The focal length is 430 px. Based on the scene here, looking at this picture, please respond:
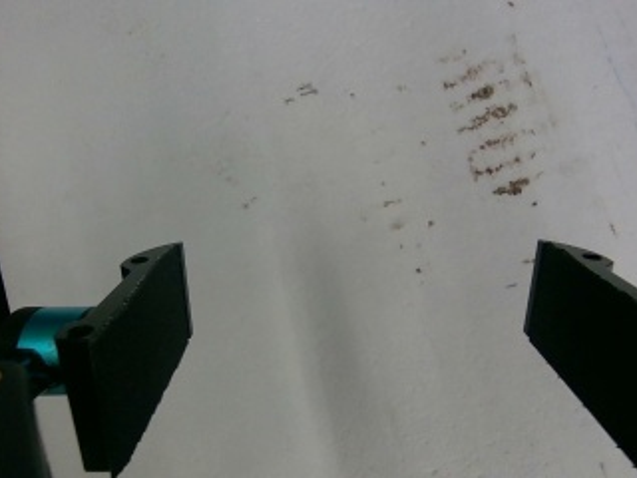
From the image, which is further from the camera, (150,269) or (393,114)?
(393,114)

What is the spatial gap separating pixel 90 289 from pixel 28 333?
13.7 centimetres

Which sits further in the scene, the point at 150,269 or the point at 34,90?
the point at 34,90

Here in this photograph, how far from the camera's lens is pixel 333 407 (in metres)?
0.191

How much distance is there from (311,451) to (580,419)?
11.8 cm

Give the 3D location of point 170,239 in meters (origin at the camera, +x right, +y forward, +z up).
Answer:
(-0.068, 0.197, 0.000)

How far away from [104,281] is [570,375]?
0.606ft

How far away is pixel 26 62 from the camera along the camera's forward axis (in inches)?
8.02

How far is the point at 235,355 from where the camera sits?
0.636 ft

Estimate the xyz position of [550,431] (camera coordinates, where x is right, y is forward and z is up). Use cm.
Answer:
(10.1, 18.8, -8.3)

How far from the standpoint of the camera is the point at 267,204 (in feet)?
0.645

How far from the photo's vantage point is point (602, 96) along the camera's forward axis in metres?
0.197

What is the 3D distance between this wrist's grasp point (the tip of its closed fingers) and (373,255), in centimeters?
8.4

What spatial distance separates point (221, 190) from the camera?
0.647ft

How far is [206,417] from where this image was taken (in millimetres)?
192

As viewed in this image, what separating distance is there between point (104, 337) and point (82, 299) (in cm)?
15.1

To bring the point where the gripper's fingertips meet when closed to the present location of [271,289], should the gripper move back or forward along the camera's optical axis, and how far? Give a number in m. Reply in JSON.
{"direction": "forward", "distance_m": 0.083}

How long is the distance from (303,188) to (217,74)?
0.219ft

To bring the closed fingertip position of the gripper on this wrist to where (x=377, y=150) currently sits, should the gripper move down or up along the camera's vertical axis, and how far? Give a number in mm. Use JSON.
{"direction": "up", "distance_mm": 47}

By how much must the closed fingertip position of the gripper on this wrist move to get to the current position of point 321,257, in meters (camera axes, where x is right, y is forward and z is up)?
(-0.006, 0.083, -0.002)

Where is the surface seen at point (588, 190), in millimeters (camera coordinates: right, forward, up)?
(121, 195, 22)

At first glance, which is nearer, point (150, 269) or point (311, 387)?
point (150, 269)

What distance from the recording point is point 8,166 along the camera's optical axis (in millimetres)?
201

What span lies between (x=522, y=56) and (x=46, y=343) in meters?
0.212

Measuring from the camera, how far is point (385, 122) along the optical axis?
19.7cm
